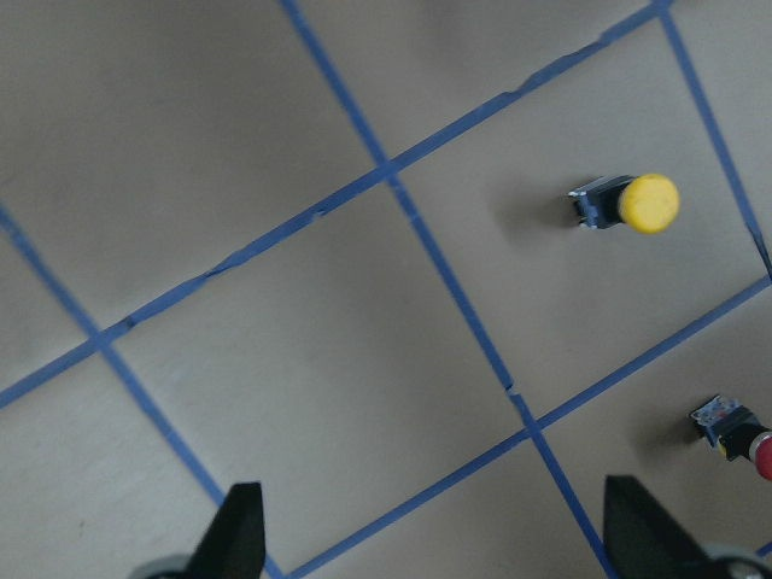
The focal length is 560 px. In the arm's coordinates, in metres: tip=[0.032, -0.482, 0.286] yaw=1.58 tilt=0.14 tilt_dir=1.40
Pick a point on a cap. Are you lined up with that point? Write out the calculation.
Cap: pixel (649, 202)
Going straight down, the gripper lands at: (355, 316)
Gap right in the picture ≈ 0.205 m
Gap up in the picture ≈ 0.085 m
Picture right, in the arm's axes = (cos(yaw), sin(yaw)) = (cos(1.58), sin(1.58)) = (-0.009, 1.000)
Picture up, in the arm's axes = (-sin(yaw), cos(yaw)) = (-1.000, -0.009)
Move = gap right * picture right + gap up * picture up = 0.205 * (-0.009, 1.000) + 0.085 * (-1.000, -0.009) = (-0.087, 0.204) m
New position = tip + move = (0.032, -0.482) + (-0.087, 0.204) = (-0.055, -0.278) m
Distance to move = sqrt((-0.087)^2 + 0.204^2) = 0.222 m
Lined up (within 0.02 m)? 0.222 >= 0.02, so no
